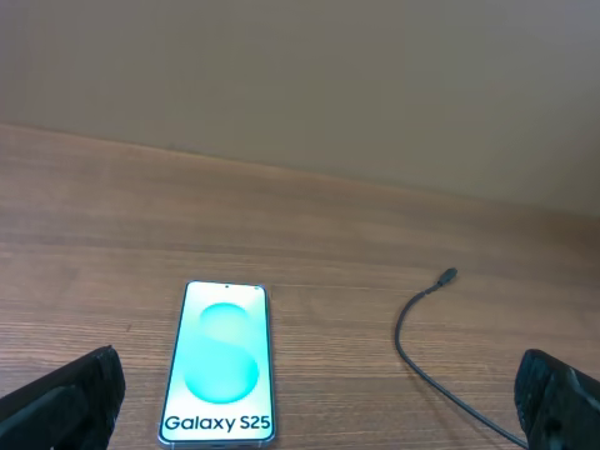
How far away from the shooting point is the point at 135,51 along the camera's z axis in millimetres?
524

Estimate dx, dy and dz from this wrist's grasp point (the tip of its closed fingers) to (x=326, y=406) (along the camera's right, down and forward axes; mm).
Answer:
(14, 96, 192)

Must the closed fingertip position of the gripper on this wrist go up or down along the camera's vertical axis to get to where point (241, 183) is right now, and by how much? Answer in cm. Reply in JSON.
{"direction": "up", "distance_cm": 9.1}

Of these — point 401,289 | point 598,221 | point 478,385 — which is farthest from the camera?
point 598,221

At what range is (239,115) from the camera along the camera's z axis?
22.90 inches

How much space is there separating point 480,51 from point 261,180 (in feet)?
1.208

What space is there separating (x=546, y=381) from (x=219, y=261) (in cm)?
34.5

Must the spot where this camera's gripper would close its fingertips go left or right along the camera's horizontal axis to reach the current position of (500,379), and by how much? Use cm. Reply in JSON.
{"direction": "right", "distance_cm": 17.2}

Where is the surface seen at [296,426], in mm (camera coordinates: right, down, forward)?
(-2, 134, 269)

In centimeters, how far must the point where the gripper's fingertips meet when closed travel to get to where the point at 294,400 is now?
21.1

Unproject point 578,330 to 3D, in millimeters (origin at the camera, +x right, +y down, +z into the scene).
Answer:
(311, 118, 430)

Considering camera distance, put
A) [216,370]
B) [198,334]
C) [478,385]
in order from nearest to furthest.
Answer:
[216,370] < [198,334] < [478,385]

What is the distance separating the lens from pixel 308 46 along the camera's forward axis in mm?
542

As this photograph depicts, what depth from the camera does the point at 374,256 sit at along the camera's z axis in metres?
0.469

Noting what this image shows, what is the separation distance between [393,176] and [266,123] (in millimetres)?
225

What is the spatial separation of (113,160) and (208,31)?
8.01 inches

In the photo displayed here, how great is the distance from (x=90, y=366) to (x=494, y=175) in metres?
0.724

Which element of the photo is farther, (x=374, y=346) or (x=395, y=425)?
(x=374, y=346)

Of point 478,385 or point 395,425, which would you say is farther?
point 478,385

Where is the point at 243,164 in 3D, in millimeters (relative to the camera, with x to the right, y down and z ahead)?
(-83, -90, 607)

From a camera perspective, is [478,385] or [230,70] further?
[230,70]

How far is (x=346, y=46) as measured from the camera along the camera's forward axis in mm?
547

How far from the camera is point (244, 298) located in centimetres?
35.2

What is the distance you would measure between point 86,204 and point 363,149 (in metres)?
0.389

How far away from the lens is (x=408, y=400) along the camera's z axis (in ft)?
1.000

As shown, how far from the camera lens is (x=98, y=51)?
51.9 centimetres

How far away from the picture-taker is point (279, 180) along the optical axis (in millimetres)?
588
